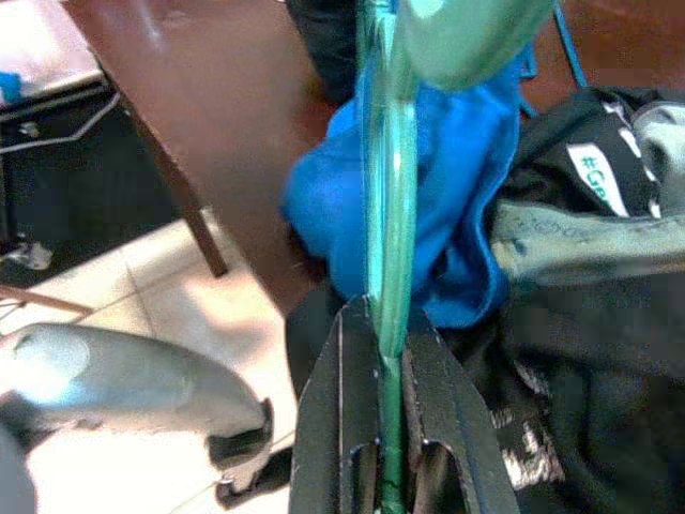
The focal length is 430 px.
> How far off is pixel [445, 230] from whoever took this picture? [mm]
228
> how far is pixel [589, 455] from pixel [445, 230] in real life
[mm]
116
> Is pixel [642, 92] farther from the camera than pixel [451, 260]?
yes
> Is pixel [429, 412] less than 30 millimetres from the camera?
no
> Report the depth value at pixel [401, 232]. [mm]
71
